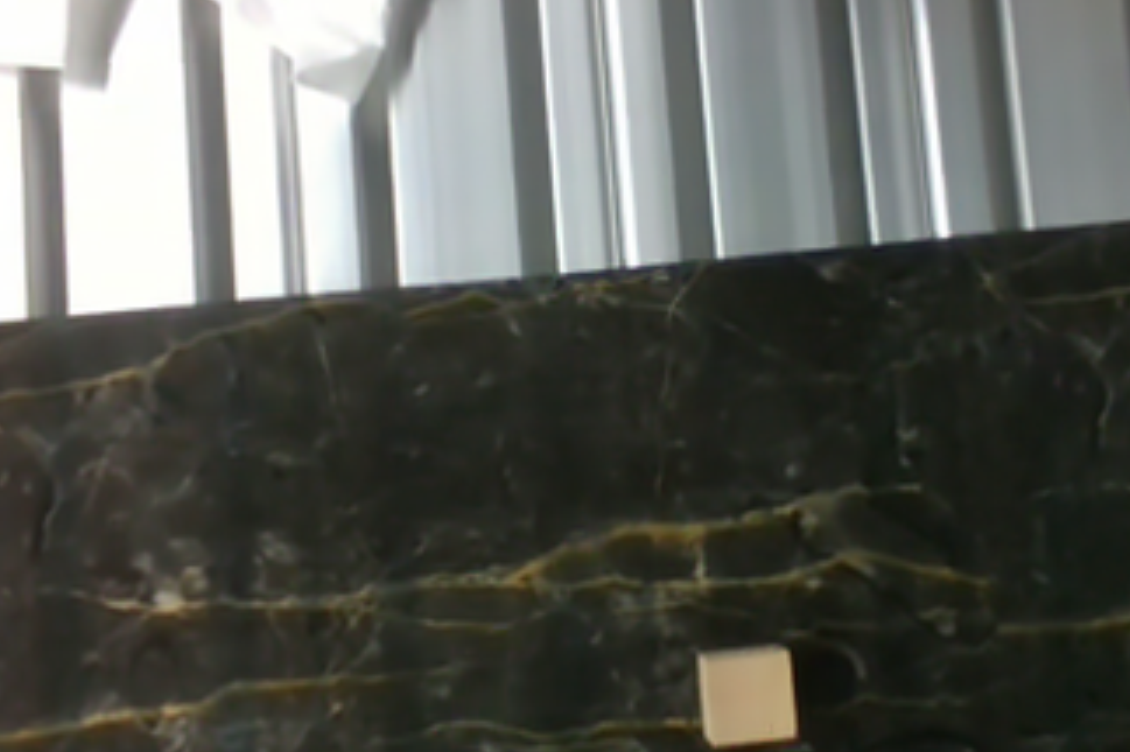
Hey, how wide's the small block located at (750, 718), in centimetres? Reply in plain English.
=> The span of the small block located at (750, 718) from edge to edge is 2.2 cm.
